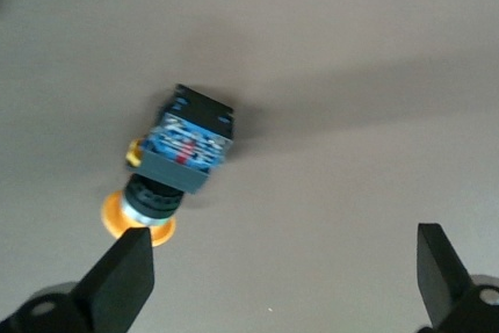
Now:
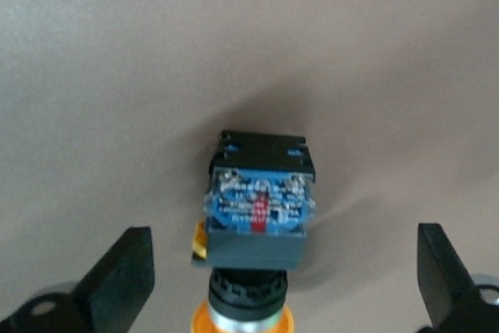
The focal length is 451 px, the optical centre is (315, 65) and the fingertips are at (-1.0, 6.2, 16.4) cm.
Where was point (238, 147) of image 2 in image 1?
[186, 102]
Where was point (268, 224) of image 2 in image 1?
[188, 160]
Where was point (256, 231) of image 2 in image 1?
[178, 162]
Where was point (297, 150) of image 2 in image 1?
[225, 118]
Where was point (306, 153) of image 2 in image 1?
[231, 123]
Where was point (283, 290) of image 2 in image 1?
[178, 204]
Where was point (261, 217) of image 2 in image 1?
[185, 154]
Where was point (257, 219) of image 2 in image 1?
[181, 155]
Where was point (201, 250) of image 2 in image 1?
[135, 160]
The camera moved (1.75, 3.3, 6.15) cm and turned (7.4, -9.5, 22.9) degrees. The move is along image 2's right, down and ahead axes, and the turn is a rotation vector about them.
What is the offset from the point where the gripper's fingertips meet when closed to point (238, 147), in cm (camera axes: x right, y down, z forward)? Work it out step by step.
Match in image 1: (186, 102)
Lens distortion: small
With the camera's turn undone = (186, 102) rotated by (-7.4, 9.5, -22.9) degrees = (296, 191)
Shift in x = 296 - 238 = 58 px
Pixels from centre = 296 - 315 = -19 px
Depth = (focal length × move right - pixels from centre × move ahead) / shift = (451 × 1.75 - (-19) × 6.15) / 58 = (789.25 - (-116.85)) / 58 = 906.1 / 58 = 15.6 cm
Right of the camera = (x - centre x) × depth / focal length = (238 - 315) × 15.6 / 451 = -2.7 cm
Down from the camera = (y - centre y) × depth / focal length = (147 - 65) × 15.6 / 451 = 2.8 cm
From the fingertips = (right, down, depth) - fingertips = (-2.7, 2.8, 15.6) - (-1.0, 6.2, 16.4) = (-1.7, -3.4, -0.8) cm
If I closed now, would that point be between the fingertips? no
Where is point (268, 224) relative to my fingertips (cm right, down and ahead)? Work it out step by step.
Match in image 1: (188, 160)
Lens distortion: small
With the camera's turn undone = (188, 160) rotated by (-7.4, 9.5, -22.9) degrees = (319, 247)
Shift in x = 319 - 268 = 51 px
Pixels from centre = 319 - 315 = 4 px
Depth = (focal length × move right - pixels from centre × move ahead) / shift = (451 × 1.75 - 4 × 6.15) / 51 = (789.25 - 24.6) / 51 = 764.65 / 51 = 15.0 cm
Right of the camera = (x - centre x) × depth / focal length = (268 - 315) × 15.0 / 451 = -1.6 cm
Down from the camera = (y - centre y) × depth / focal length = (224 - 65) × 15.0 / 451 = 5.3 cm
From the fingertips = (right, down, depth) - fingertips = (-1.6, 5.3, 15.0) - (-1.0, 6.2, 16.4) = (-0.6, -0.9, -1.4) cm
If I closed now, would that point be between the fingertips? maybe
